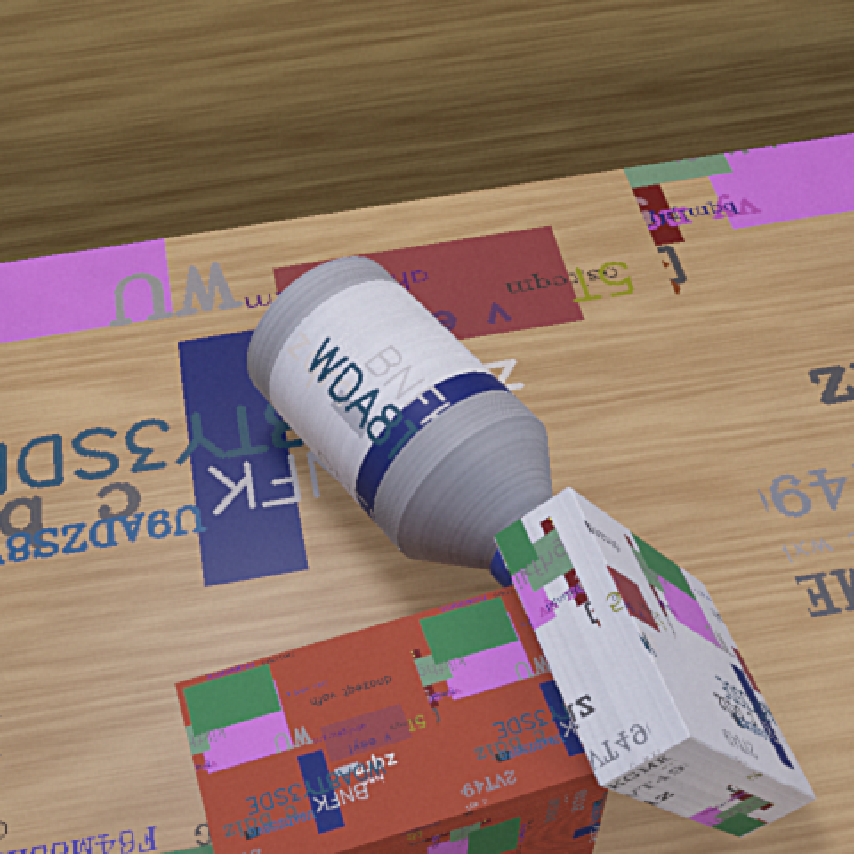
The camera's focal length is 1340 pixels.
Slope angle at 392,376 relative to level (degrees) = 12
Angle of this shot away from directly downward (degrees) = 37
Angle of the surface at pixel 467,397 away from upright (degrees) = 77
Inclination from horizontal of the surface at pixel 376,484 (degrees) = 68
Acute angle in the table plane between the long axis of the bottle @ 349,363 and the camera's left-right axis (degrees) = 53
